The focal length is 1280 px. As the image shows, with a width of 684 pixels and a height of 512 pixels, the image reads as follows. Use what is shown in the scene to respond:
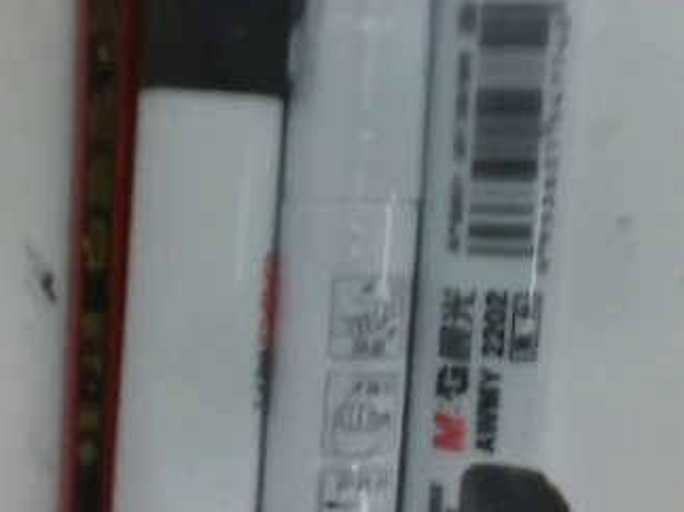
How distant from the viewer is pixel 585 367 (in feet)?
0.482

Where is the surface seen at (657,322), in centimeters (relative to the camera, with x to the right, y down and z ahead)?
(3.5, 0.8, 14.6)

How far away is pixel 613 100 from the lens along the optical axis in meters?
0.143

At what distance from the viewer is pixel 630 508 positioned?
5.86 inches

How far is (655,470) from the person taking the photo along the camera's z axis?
0.148 meters

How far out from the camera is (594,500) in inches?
5.85

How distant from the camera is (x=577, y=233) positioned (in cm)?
14.5

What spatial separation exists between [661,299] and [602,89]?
0.080ft

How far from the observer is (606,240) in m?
0.145

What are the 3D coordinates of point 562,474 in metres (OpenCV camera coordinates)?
(0.025, 0.025, 0.148)

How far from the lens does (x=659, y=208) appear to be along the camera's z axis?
0.474ft

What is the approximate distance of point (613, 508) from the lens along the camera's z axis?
149 millimetres

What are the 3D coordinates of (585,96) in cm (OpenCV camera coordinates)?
(2.6, -1.7, 14.2)
